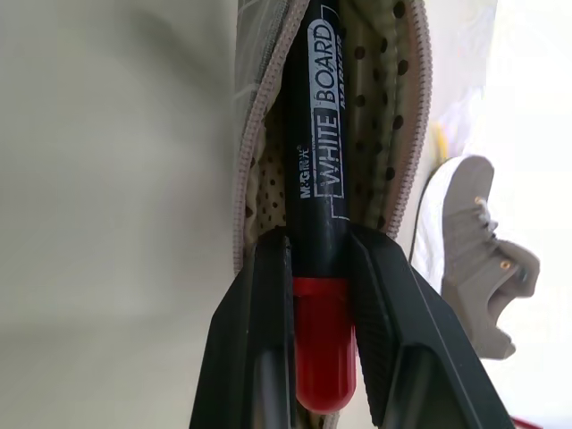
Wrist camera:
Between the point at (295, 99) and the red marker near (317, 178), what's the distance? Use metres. 0.022
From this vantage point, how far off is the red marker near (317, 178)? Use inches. 3.5
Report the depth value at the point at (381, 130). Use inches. 4.1
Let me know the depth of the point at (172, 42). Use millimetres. 149
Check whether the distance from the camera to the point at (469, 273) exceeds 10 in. yes
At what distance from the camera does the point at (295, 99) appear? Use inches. 3.7
